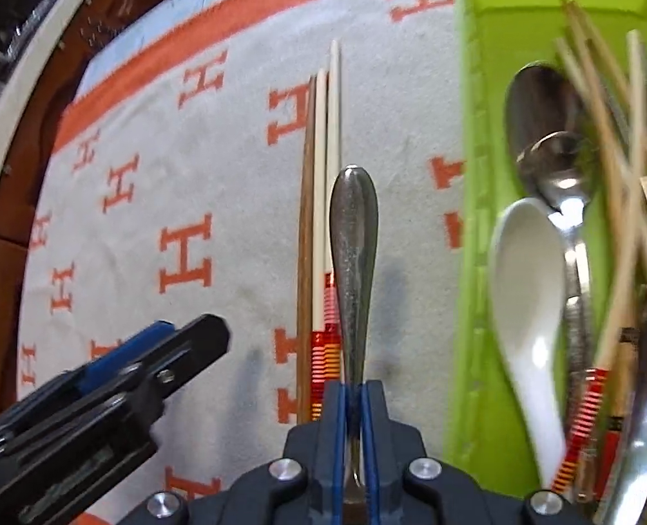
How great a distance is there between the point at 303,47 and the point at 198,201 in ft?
0.40

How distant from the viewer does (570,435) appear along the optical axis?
10.1cm

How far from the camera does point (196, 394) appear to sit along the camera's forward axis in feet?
0.66

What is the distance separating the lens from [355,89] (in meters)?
0.20

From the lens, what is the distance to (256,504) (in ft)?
0.21

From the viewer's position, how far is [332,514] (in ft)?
0.22

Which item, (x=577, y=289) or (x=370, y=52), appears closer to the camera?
(x=577, y=289)

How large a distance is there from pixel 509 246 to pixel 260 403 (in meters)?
0.13

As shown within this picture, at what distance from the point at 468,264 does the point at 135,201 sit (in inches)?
9.94

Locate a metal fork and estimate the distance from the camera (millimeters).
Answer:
(353, 238), 134 millimeters

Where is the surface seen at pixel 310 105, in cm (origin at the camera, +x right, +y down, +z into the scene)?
(-0.8, -9.0, 21.3)

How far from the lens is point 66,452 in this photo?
0.08 m

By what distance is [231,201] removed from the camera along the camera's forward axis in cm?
22.3

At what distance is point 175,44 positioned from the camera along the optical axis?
1.065ft

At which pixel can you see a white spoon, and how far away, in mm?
[528, 296], 127 mm

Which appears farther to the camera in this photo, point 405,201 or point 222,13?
point 222,13

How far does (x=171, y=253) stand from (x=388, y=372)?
155 millimetres

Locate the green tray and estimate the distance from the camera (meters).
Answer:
(470, 231), 0.109 meters

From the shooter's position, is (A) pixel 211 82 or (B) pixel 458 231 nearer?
(B) pixel 458 231

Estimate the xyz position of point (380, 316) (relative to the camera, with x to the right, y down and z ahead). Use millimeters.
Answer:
(24, 23, 165)
